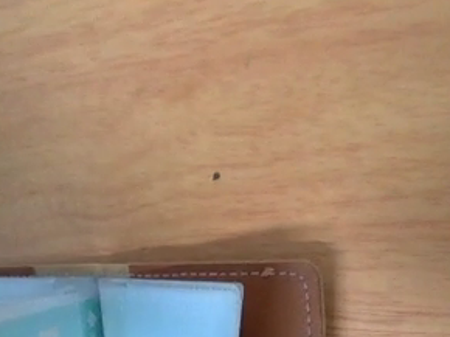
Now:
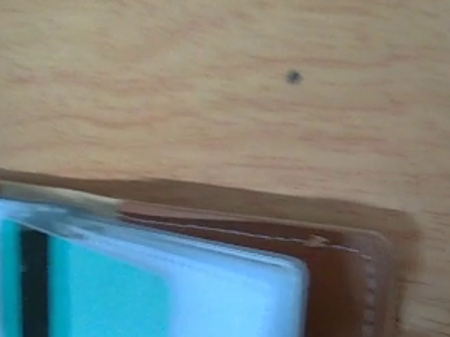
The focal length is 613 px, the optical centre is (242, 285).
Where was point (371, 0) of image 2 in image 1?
[258, 127]
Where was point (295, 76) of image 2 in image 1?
[217, 176]
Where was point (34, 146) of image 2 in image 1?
[42, 238]
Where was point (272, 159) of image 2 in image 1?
[208, 230]
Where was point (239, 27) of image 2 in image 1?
[180, 147]
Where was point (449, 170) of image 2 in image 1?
[316, 225]
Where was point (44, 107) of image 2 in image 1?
[49, 210]
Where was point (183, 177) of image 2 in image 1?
[150, 249]
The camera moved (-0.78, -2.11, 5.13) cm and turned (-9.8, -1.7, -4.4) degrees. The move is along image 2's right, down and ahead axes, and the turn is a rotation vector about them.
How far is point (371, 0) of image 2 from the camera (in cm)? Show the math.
Same point in image 1: (258, 127)
Lens distortion: small
With the camera's turn undone = (258, 127) rotated by (9.8, 1.7, 4.4) degrees = (295, 11)
Shift in x = 295 − 371 = -76 px
Pixels from centre = 295 − 242 = 53 px
Depth = (focal length × move right − pixels from centre × move ahead) / shift = (613 × (-0.78) − 53 × 5.13) / (-76) = (-478.14 − 271.89) / (-76) = -750.03 / (-76) = 9.9 cm
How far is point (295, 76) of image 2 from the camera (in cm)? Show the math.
Same point in image 1: (217, 176)
Lens distortion: small
With the camera's turn undone = (217, 176) rotated by (9.8, 1.7, 4.4) degrees = (247, 63)
Shift in x = 247 − 295 = -48 px
Pixels from centre = 247 − 242 = 5 px
Depth = (focal length × move right − pixels from centre × move ahead) / shift = (613 × (-0.78) − 5 × 5.13) / (-48) = (-478.14 − 25.65) / (-48) = -503.79 / (-48) = 10.5 cm
